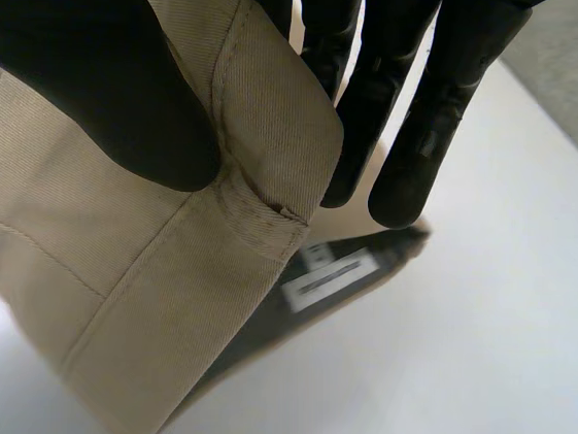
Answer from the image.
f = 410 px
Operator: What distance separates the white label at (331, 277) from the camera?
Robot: approx. 0.252 m
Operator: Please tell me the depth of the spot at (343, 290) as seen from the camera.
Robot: approx. 0.252 m
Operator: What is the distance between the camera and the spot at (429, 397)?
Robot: approx. 0.243 m
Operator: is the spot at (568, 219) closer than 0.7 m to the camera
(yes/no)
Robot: yes
